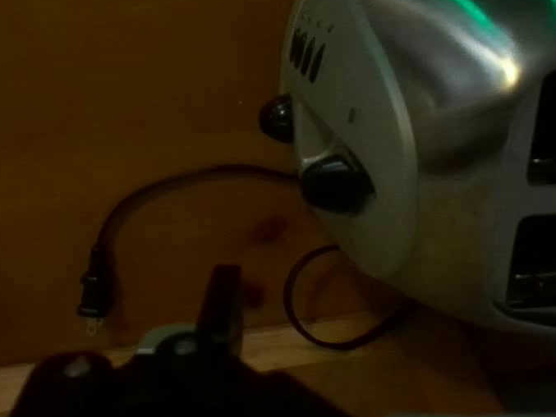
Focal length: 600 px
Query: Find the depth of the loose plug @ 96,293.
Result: Approximately 38.9 centimetres
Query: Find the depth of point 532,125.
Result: Approximately 18.8 centimetres
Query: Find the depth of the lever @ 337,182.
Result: Approximately 21.3 centimetres
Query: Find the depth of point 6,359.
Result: Approximately 42.6 centimetres
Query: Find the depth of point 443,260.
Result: Approximately 20.7 centimetres
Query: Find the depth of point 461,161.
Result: Approximately 19.1 centimetres
